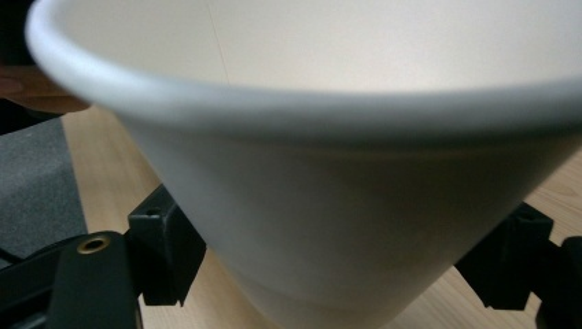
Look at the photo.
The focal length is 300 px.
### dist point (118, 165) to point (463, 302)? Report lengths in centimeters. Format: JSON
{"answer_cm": 32.9}

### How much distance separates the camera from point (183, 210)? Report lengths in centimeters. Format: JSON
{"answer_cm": 6.8}

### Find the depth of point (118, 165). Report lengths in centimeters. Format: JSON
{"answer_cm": 31.1}

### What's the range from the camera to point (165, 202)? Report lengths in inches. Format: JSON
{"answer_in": 2.8}

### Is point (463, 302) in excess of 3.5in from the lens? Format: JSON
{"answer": true}

